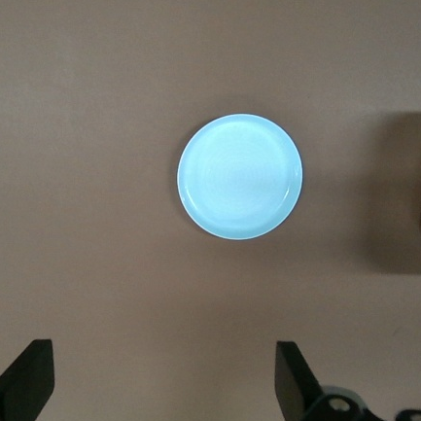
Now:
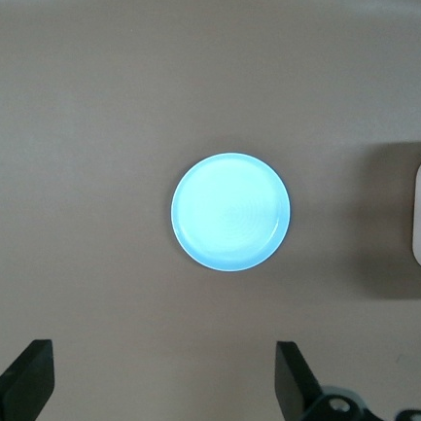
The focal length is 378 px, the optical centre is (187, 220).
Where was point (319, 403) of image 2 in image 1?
on the gripper
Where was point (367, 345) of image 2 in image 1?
[367, 318]
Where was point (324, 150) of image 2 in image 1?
[341, 116]
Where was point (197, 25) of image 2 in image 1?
out of view
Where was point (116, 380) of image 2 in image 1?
[113, 346]
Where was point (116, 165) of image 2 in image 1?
[119, 122]
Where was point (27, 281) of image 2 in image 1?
[21, 242]
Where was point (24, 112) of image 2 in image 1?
[19, 57]
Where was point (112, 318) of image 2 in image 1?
[110, 283]
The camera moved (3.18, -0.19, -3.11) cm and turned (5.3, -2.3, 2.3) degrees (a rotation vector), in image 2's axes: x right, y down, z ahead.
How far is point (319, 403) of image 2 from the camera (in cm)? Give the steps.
In image 1: it moves with the camera, so can't triangulate
Depth ~ 10.7 cm
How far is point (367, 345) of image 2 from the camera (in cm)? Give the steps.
In image 1: (367, 318)
Lens distortion: small
Without the rotation = (367, 318) rotated by (-5.3, 2.3, -2.3) degrees = (396, 351)
Shift in x = 396 - 367 = 29 px
Pixels from centre = 396 - 187 = 209 px
Depth = (focal length * move right - pixels from centre * move ahead) / shift = (378 * 3.18 - 209 * (-3.11)) / 29 = (1202.04 - (-649.99)) / 29 = 1852.03 / 29 = 63.9 cm
